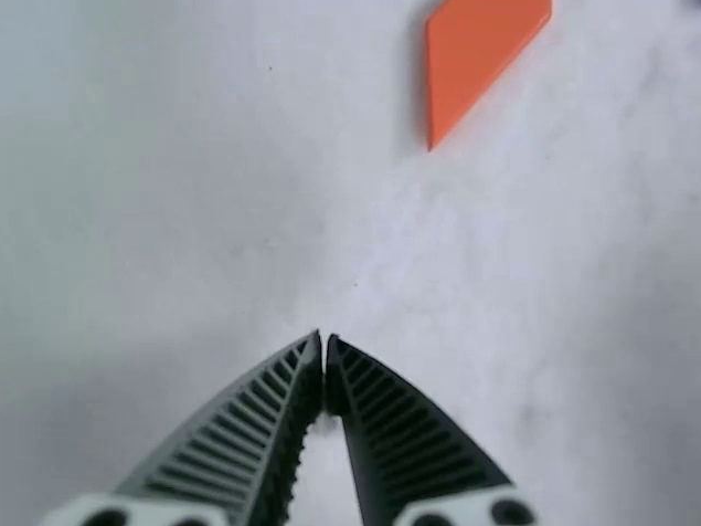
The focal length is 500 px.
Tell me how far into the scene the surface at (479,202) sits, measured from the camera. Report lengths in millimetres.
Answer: 148 mm.
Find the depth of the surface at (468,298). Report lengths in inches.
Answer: 5.9 in.
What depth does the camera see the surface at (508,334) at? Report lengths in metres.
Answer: 0.149 m.
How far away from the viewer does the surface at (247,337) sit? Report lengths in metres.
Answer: 0.154 m.
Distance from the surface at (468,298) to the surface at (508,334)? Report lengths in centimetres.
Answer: 1.6 cm.
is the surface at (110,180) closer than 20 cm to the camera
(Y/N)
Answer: Y.
